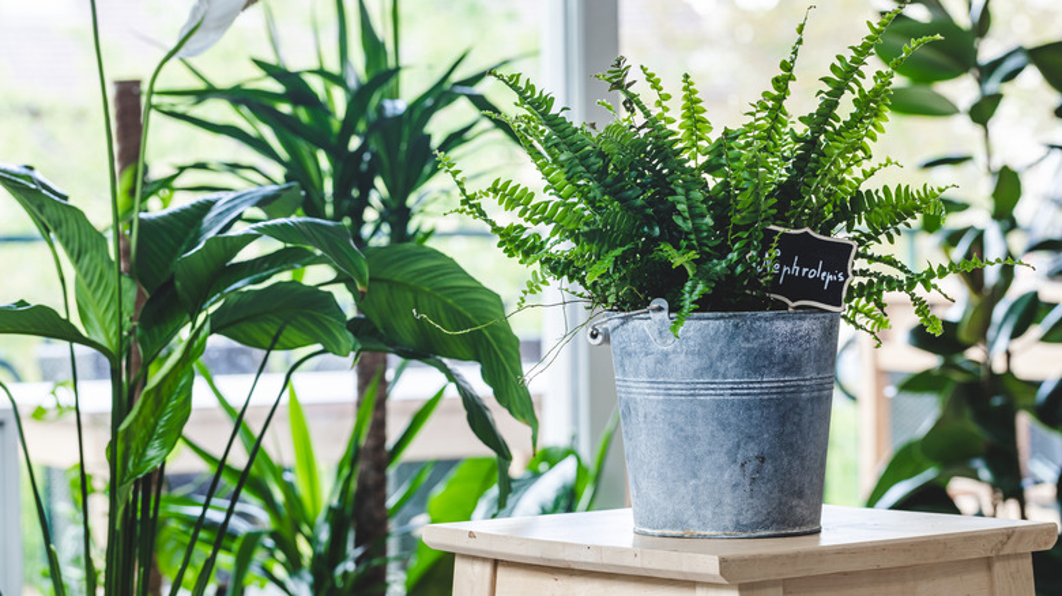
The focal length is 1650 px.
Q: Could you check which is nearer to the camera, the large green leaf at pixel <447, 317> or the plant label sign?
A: plant label sign
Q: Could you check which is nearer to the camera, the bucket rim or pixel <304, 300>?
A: bucket rim
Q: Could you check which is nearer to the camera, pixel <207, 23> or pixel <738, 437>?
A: pixel <738, 437>
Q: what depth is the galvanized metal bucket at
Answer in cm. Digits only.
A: 125
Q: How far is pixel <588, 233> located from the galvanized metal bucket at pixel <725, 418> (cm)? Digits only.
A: 18
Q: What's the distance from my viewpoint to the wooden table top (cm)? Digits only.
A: 116
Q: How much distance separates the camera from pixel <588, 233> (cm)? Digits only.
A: 128
